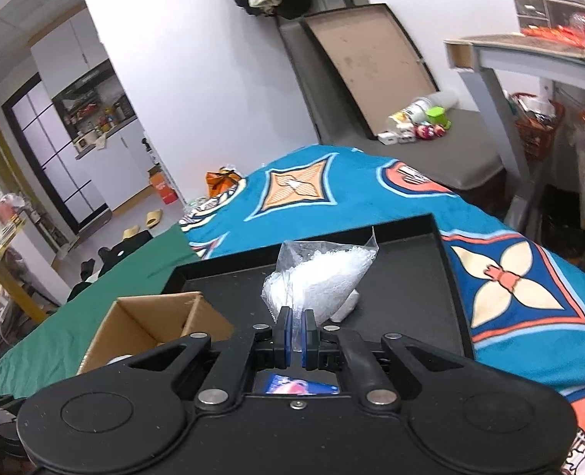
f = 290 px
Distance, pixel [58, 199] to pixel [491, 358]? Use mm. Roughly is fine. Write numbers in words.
three thousand five hundred forty-eight millimetres
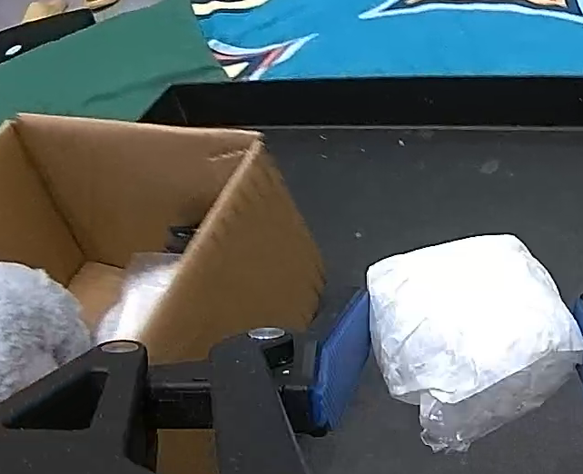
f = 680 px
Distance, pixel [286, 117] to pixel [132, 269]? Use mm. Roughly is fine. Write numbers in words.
one hundred fifty-nine millimetres
